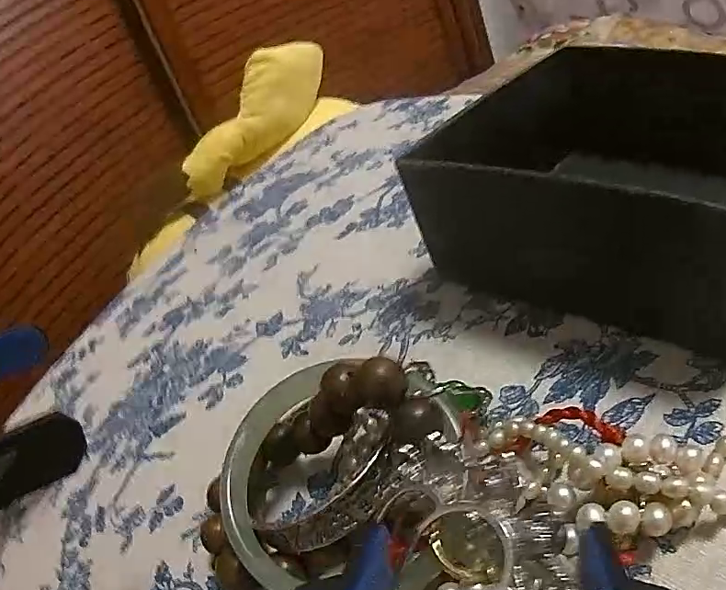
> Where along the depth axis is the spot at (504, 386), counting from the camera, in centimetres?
About 17.7 cm.
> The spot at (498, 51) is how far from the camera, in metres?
I'd estimate 2.217 m.
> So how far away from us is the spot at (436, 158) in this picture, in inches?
Around 8.4 in.
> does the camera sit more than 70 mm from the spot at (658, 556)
yep
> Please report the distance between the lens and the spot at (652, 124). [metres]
About 0.236 m from the camera.
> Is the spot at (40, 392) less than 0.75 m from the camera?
yep
